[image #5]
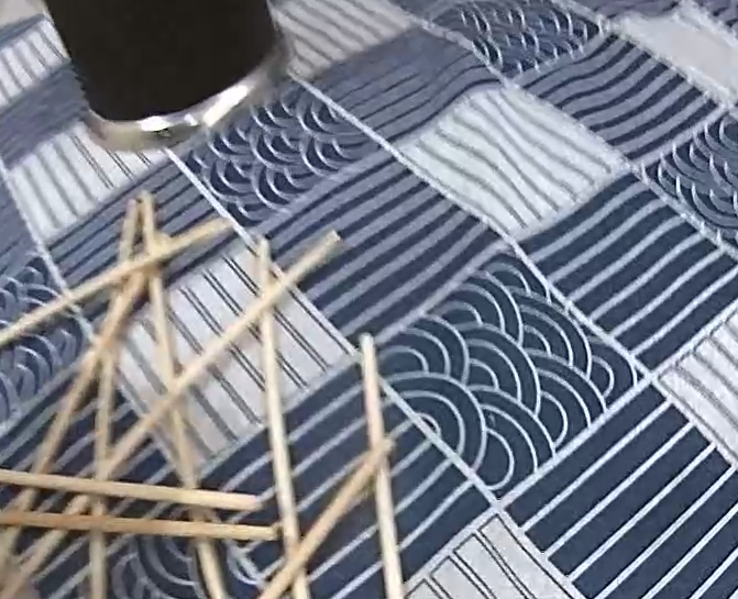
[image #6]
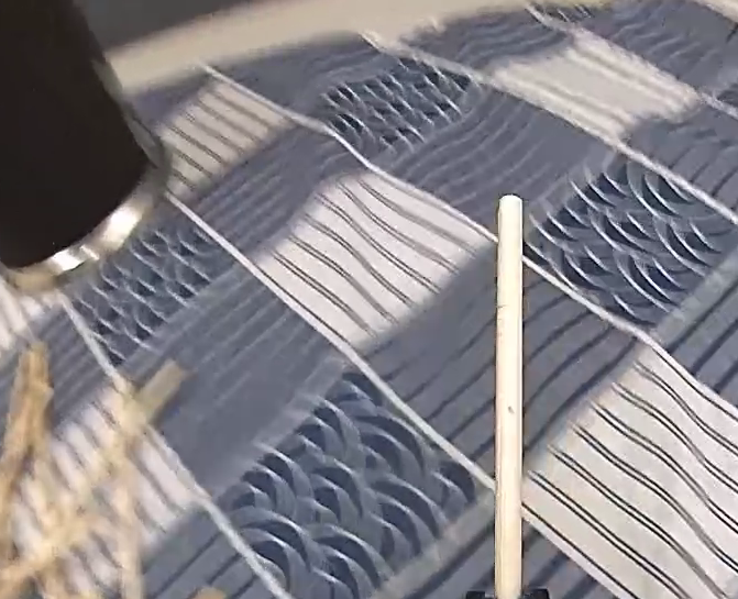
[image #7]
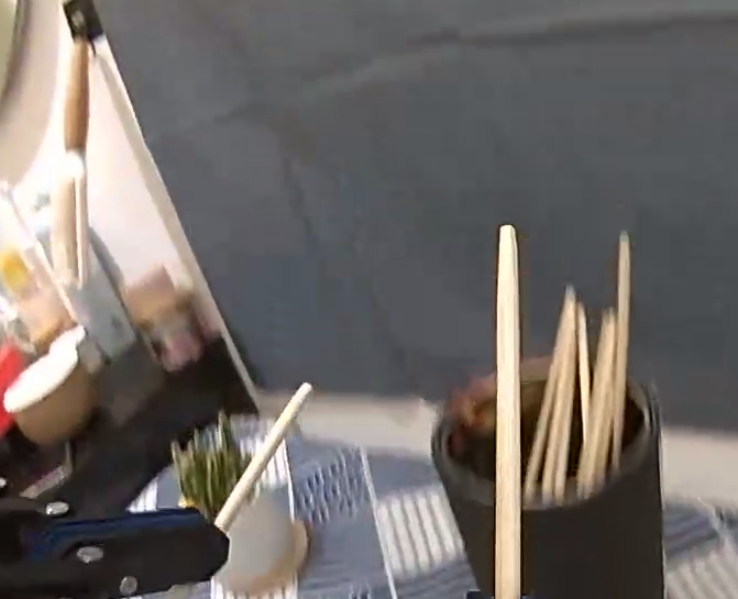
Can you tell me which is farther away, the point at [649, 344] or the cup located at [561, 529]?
the point at [649, 344]
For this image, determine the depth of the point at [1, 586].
about 127 millimetres
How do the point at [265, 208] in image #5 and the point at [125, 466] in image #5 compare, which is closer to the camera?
the point at [125, 466] in image #5
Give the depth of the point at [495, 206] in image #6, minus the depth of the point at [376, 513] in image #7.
-236 millimetres
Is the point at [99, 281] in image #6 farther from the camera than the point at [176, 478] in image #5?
yes
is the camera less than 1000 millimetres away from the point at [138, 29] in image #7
yes
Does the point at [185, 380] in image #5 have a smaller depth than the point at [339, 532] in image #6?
no
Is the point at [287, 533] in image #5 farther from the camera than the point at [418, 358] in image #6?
no
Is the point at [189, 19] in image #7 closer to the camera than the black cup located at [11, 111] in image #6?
no
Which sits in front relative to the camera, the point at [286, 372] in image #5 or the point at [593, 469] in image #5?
the point at [593, 469] in image #5
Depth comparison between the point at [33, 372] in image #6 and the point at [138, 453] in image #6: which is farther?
the point at [33, 372] in image #6
